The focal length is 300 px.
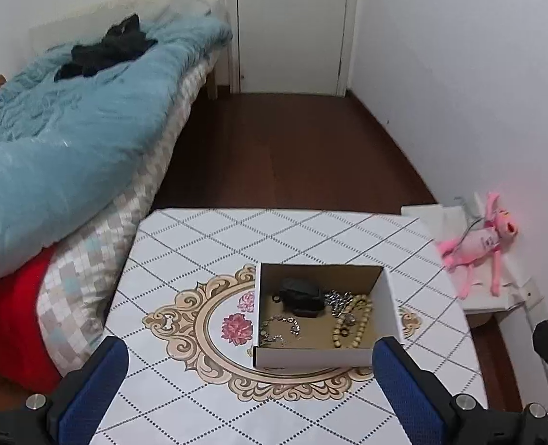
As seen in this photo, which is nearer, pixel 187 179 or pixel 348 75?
pixel 187 179

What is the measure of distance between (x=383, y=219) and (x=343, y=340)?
0.28 metres

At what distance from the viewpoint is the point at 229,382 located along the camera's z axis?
0.33 meters

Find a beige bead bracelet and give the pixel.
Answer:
(352, 325)

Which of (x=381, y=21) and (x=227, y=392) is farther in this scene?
(x=381, y=21)

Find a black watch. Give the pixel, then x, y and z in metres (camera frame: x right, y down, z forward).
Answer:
(299, 296), at (0.035, 0.096, 0.382)

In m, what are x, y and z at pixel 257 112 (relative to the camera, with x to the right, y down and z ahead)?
(-0.105, -0.772, 1.985)

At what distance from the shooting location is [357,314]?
0.41 metres

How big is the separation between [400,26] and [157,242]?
168.0 centimetres

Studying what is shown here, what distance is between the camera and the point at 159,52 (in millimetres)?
1003

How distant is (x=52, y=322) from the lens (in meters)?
0.34

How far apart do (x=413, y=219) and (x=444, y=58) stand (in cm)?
96.0

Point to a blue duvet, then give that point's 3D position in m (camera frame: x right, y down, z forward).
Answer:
(26,173), at (-0.407, -0.095, 0.368)

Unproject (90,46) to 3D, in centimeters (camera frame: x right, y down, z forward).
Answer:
(-91.4, -95.4, 113.8)

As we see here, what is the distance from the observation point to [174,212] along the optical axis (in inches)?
21.59

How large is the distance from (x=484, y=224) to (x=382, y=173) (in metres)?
0.77

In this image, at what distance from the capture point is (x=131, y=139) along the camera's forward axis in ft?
1.82

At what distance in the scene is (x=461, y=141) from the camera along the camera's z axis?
101.2cm

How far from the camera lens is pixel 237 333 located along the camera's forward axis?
1.256ft

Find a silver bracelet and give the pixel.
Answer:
[281,326]

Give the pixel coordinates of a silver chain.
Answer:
[335, 299]

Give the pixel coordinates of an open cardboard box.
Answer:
(389, 305)

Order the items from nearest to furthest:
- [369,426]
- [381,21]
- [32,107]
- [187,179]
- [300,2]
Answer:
[369,426]
[32,107]
[187,179]
[381,21]
[300,2]
